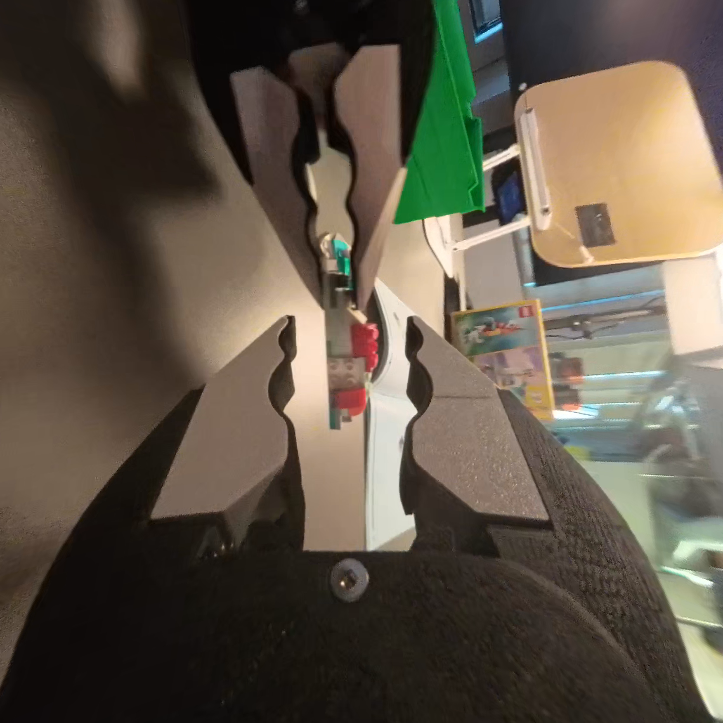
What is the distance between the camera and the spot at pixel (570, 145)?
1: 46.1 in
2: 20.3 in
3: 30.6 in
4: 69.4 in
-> 2
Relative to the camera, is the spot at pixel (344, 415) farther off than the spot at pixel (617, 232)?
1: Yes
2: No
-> 2
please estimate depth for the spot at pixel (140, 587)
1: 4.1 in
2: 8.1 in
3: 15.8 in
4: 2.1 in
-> 4
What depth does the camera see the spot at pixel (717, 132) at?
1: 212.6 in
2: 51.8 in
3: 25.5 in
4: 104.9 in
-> 2
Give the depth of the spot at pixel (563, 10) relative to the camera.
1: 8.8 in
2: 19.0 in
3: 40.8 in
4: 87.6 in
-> 3
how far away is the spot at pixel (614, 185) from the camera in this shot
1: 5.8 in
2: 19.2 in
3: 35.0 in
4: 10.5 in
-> 2
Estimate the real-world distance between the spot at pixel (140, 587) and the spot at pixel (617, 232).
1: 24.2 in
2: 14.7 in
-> 1
